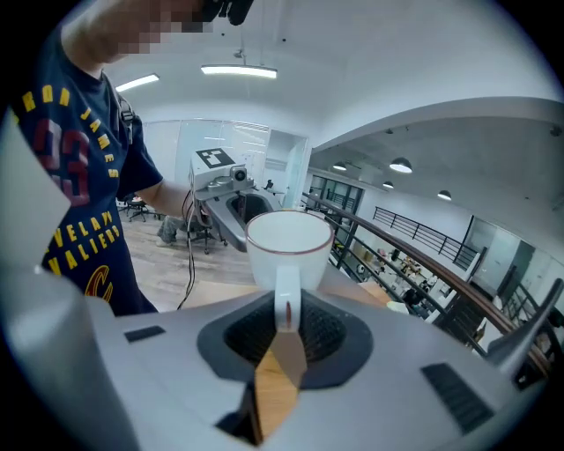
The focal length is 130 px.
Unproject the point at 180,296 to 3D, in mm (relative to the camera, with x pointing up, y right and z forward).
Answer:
(-773, -1147, 1075)

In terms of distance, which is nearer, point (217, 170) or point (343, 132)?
point (217, 170)

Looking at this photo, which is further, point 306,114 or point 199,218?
point 306,114

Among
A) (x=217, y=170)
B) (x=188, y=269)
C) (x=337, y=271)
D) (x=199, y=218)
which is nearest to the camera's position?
(x=217, y=170)

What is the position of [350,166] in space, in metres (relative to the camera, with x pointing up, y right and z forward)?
(2.533, 2.722, 5.230)

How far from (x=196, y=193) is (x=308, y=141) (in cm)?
343.8

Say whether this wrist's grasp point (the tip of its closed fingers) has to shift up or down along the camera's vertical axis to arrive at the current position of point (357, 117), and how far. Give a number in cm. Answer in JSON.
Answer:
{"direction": "up", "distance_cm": 156.2}

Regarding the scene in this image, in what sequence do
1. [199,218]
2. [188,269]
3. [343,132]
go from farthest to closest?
1. [343,132]
2. [188,269]
3. [199,218]

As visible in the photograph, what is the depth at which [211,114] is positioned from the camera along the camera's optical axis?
7.732 ft

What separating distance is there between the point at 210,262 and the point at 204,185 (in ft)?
6.191

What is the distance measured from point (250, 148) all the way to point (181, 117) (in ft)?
6.666

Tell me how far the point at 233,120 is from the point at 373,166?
227.63 inches

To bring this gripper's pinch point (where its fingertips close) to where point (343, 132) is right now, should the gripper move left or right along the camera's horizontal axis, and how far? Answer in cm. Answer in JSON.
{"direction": "right", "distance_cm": 90.2}

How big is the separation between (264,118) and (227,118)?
2.894ft

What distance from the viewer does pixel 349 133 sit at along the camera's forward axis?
5.530 feet

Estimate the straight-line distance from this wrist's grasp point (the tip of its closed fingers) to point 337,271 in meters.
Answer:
0.372

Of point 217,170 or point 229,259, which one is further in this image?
point 229,259

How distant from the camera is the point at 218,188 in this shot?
0.181 m

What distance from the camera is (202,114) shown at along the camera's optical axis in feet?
7.618

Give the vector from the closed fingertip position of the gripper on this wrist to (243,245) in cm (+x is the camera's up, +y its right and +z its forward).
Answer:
(3.0, -4.1, 3.3)

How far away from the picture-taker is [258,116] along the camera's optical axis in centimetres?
257.7

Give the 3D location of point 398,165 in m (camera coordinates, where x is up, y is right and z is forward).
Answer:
(1.277, 2.404, 2.245)

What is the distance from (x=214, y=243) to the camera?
6.892 feet

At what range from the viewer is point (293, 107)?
8.285 feet

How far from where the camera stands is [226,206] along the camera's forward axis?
0.170 m

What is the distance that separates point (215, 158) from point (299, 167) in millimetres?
3396

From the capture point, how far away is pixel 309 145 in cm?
295.8
